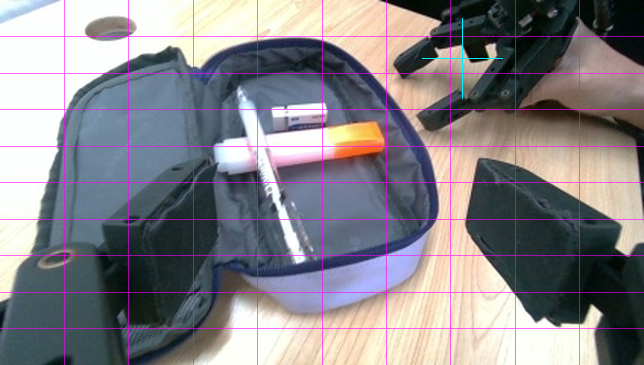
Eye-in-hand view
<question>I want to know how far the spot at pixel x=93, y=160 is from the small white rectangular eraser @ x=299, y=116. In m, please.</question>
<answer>0.144</answer>
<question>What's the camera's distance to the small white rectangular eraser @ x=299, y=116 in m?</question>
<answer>0.256</answer>
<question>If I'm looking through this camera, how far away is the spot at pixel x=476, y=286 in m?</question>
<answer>0.210</answer>
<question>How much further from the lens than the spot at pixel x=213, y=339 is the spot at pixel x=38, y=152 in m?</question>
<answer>0.062</answer>
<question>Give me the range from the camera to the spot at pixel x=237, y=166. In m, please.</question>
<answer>0.220</answer>
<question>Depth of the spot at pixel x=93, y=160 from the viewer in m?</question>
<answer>0.214</answer>
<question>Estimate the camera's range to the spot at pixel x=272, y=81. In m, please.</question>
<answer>0.297</answer>
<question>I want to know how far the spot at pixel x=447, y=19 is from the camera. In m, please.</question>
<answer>0.309</answer>
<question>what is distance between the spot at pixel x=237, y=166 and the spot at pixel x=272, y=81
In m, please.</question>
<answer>0.112</answer>
